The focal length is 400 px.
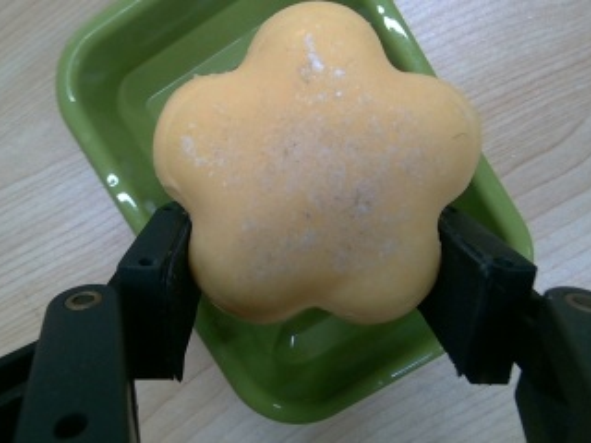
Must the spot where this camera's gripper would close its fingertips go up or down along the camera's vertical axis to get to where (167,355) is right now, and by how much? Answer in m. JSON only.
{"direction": "down", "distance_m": 0.018}

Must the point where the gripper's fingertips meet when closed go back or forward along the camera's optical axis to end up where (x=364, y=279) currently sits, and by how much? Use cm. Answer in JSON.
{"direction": "back", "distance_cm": 3.4}

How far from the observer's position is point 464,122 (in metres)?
0.078

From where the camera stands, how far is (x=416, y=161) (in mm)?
77

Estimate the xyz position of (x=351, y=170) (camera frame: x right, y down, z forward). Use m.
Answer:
(0.010, -0.009, 0.076)

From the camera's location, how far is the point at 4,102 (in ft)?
0.457

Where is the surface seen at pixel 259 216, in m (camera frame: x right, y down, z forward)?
(-0.007, -0.001, 0.076)

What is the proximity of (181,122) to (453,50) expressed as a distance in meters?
0.109

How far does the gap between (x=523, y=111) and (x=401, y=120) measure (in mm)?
92

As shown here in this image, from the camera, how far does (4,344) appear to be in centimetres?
14.5

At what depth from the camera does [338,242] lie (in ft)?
0.255

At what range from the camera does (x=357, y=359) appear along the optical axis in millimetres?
137

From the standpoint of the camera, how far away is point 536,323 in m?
0.073

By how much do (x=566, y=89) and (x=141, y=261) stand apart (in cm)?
15.0

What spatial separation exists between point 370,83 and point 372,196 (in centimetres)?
2.1

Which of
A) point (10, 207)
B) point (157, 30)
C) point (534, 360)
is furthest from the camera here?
point (10, 207)

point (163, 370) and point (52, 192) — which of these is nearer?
point (163, 370)

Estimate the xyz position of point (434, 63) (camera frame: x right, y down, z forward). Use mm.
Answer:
(48, -54, 142)

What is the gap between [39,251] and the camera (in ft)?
0.470

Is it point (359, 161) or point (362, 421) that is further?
point (362, 421)

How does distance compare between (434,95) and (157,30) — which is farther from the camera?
(157,30)

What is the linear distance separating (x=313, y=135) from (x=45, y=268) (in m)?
0.124

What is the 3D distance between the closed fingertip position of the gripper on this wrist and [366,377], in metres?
0.047

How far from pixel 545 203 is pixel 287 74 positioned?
0.116 m

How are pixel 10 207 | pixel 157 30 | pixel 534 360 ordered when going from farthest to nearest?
pixel 10 207, pixel 157 30, pixel 534 360

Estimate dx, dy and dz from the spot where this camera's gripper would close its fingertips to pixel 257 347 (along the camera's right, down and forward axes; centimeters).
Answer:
(-1.4, 3.6, 2.4)

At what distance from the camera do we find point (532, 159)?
0.477 ft
